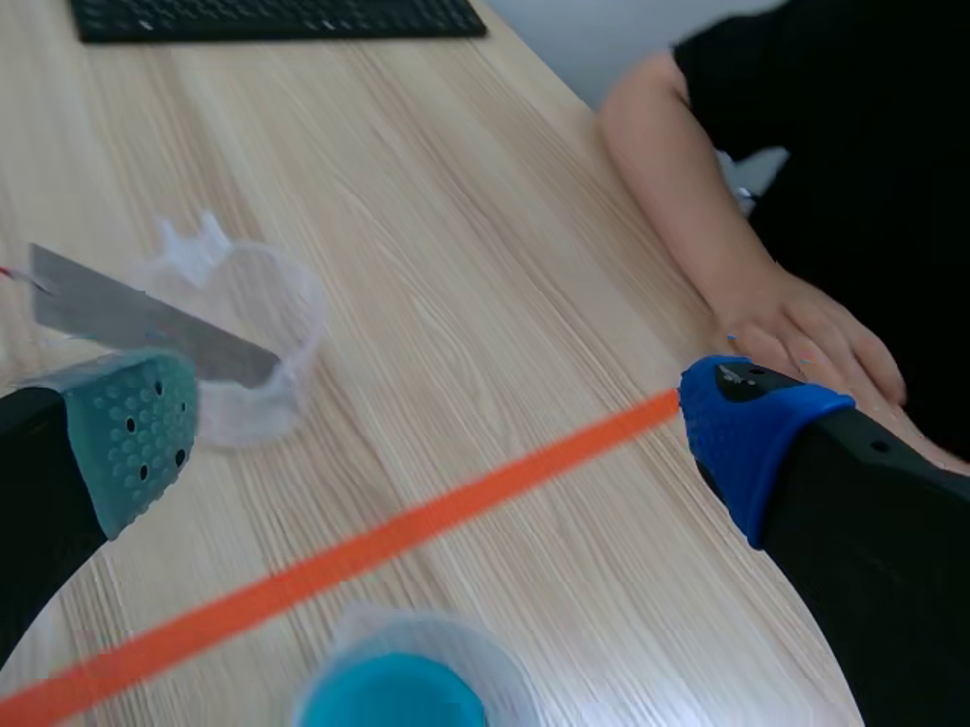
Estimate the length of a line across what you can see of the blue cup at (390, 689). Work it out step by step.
True span ≈ 6.8 cm
Opposite edges: (314, 689), (472, 689)
Span in the image = 472 - 314 = 158 px
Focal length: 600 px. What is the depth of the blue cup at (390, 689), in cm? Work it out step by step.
Depth = focal length · true span / span in the image = 600 · 6.8 / 158 = 25.8 cm
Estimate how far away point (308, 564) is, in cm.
31.0
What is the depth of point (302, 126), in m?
0.52
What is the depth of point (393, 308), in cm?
42.6
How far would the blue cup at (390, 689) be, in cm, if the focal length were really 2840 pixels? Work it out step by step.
Depth = focal length · true span / span in the image = 2840 · 6.8 / 158 = 122.2 cm
